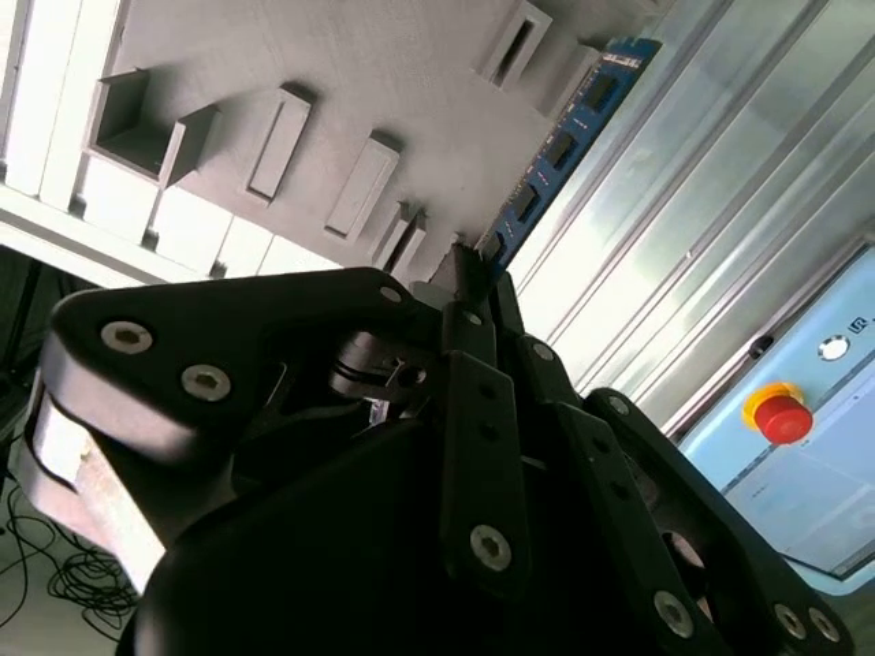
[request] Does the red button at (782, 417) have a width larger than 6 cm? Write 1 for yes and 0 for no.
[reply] 0
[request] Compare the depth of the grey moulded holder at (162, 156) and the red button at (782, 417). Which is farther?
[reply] I'd go with the red button.
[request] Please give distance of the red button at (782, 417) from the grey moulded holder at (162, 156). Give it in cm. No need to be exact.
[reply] Just about 36 cm.
